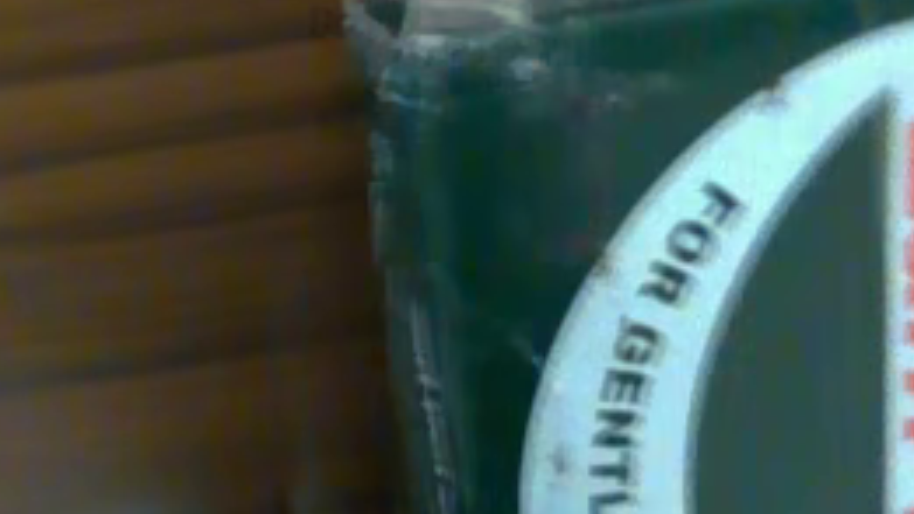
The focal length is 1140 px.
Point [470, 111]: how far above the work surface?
1.8 cm.

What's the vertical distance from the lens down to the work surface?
8.6 cm.

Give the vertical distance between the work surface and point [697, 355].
2.0 cm.

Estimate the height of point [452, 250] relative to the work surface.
1.8 cm.

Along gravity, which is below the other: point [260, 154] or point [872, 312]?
Point [260, 154].

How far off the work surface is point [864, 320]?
2.0 cm.

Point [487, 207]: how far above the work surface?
1.9 cm.

